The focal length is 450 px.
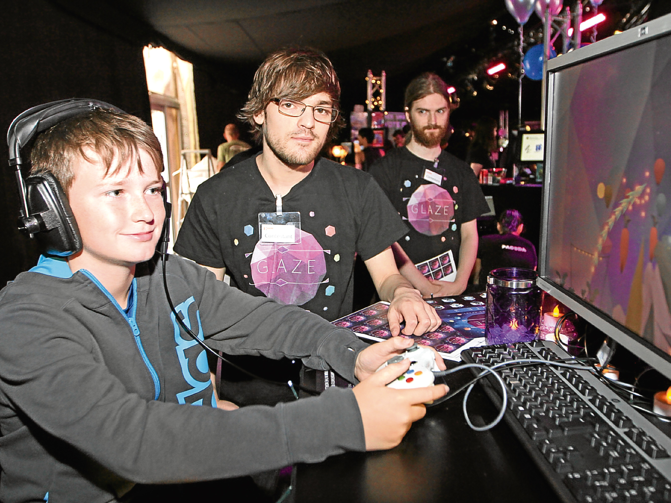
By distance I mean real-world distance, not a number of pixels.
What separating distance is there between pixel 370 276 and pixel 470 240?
1.96 feet

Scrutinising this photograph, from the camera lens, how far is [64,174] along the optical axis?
0.91 meters

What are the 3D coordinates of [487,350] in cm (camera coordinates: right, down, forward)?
(32, 21, 94)

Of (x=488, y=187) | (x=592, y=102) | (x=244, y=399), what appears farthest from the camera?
(x=488, y=187)

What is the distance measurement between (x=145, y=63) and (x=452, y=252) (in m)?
4.53

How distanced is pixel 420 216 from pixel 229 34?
5110 millimetres

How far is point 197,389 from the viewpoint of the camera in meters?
1.13

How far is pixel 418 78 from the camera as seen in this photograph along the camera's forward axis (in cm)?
257

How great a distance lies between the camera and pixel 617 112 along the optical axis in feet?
2.61

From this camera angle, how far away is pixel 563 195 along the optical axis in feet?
3.34

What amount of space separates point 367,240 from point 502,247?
45.4 inches

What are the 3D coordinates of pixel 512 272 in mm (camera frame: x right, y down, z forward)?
(465, 55, 1172)

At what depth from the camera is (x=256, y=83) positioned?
5.71ft

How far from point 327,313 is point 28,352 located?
0.98m

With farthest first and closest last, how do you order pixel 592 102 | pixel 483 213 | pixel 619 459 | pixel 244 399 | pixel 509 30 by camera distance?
1. pixel 509 30
2. pixel 483 213
3. pixel 244 399
4. pixel 592 102
5. pixel 619 459

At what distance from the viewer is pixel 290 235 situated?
1.59 meters

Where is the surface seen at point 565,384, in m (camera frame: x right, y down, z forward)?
(0.41, 0.23, 0.79)

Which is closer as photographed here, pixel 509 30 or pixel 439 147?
pixel 439 147

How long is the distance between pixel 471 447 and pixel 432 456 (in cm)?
7

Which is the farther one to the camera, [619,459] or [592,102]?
[592,102]

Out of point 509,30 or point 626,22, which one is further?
point 509,30

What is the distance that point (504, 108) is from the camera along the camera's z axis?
14412 millimetres

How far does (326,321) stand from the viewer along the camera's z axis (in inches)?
43.0
